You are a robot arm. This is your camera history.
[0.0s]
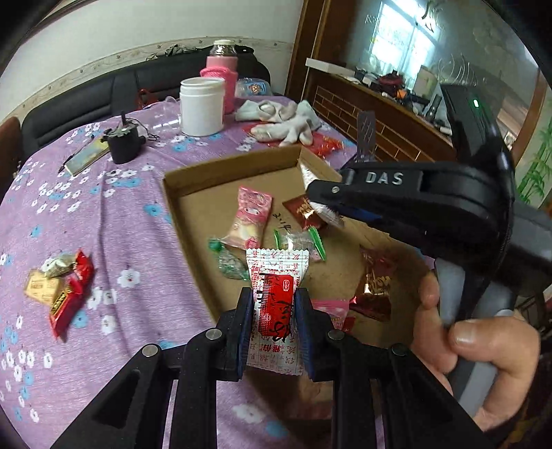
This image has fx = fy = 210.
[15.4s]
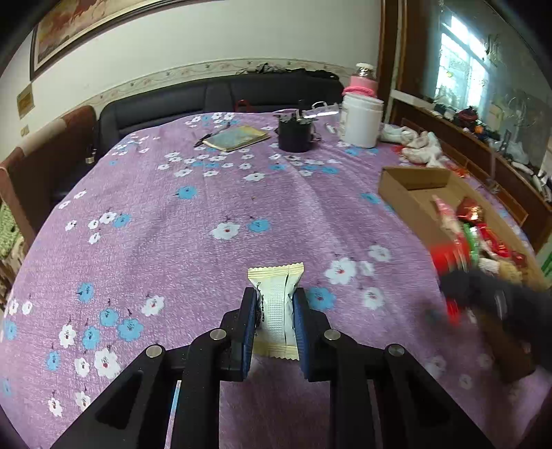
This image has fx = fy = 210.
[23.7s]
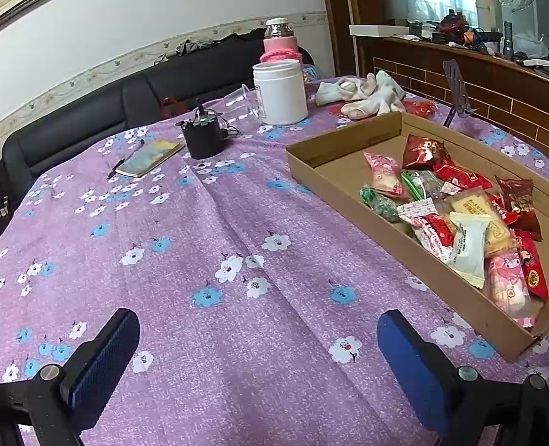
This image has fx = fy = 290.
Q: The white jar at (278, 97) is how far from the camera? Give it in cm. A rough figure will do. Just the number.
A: 45
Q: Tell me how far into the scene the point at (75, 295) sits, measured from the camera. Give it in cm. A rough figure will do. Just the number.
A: 23
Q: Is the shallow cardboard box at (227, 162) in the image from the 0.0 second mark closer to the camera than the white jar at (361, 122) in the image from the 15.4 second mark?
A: yes
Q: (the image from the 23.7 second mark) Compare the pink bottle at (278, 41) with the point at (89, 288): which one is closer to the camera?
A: point at (89, 288)
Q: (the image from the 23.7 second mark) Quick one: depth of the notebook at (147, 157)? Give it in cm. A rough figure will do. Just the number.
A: 46
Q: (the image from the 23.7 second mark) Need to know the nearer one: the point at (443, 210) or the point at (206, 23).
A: point at (443, 210)
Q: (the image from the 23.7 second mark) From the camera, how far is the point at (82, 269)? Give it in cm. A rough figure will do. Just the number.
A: 26
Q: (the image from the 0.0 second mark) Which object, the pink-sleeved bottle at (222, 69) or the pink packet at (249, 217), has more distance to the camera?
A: pink-sleeved bottle
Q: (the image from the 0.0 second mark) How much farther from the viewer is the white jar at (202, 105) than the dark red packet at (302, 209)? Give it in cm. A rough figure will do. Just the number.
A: 7
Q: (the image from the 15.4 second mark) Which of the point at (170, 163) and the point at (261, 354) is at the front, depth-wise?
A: point at (261, 354)
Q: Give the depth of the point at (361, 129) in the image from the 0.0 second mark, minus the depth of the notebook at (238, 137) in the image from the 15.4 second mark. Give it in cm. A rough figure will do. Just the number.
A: -13
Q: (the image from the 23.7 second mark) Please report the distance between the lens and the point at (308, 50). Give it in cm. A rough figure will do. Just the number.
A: 165
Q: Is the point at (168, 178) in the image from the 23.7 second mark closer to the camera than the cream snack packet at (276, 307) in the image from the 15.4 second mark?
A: no
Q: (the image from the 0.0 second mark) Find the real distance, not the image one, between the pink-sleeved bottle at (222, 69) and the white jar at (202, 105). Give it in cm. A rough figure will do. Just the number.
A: 13
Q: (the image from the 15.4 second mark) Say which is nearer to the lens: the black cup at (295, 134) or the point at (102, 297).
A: point at (102, 297)
